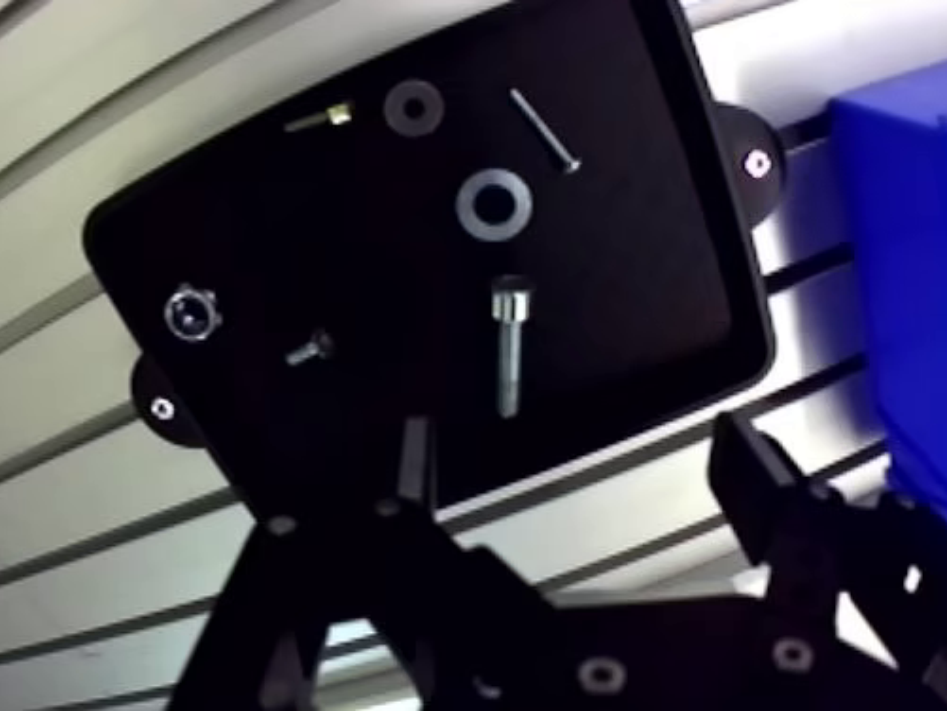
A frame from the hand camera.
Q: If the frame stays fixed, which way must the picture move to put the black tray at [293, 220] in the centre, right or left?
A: right
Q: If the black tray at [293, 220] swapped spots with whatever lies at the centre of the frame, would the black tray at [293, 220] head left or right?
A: right
